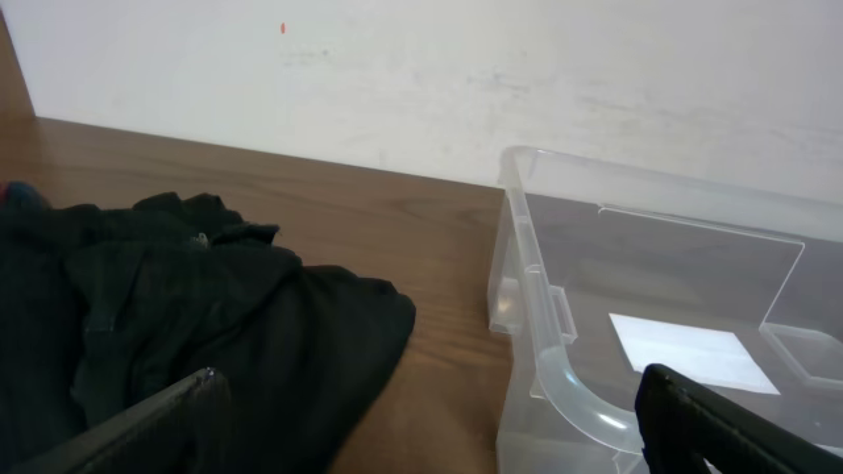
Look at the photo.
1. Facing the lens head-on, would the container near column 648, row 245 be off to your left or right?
left
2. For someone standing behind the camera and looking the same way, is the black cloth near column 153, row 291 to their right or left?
left
